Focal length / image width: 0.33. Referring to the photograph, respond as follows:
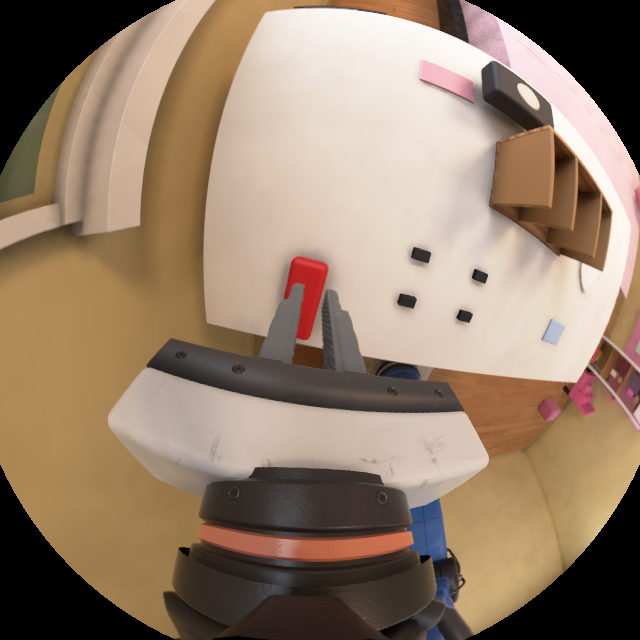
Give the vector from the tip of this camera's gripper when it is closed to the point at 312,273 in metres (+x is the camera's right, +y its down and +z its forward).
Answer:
(-0.004, -0.042, 0.080)

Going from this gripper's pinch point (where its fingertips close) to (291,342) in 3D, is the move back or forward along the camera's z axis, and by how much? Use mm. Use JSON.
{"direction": "back", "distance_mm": 96}

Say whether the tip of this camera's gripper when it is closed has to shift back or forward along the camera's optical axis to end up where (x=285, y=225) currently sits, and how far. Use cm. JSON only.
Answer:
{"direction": "forward", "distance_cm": 7.9}

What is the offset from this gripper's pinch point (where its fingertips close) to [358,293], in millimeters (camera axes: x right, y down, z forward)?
(66, -19, 115)

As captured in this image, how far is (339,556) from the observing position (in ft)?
0.07

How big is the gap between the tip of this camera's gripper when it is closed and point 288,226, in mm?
145

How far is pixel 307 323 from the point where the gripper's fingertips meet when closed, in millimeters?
119

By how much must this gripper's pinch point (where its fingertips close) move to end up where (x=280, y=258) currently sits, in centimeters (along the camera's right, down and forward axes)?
(-5.4, -7.2, 10.2)

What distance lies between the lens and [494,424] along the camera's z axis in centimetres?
154.1

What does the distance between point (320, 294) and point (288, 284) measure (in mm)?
48

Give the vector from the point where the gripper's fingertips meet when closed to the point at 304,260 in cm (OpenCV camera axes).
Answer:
(-1.5, -6.0, 7.7)

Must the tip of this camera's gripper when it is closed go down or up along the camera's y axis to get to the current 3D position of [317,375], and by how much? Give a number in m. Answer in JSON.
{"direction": "down", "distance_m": 0.042}

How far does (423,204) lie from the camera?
0.25 m

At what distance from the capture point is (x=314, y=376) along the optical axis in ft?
0.25

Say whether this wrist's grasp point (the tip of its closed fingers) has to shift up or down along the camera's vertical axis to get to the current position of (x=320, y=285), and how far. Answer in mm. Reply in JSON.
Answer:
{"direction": "up", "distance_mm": 27}

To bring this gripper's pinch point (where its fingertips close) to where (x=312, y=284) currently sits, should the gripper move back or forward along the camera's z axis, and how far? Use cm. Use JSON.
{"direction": "forward", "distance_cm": 8.7}

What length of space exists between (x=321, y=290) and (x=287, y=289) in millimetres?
49

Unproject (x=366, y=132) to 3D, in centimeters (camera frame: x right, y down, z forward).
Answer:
(6.5, -26.4, 21.0)

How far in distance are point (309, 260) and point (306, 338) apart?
123 mm

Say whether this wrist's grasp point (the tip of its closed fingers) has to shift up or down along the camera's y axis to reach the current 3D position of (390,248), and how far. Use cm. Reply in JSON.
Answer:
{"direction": "up", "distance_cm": 8.3}
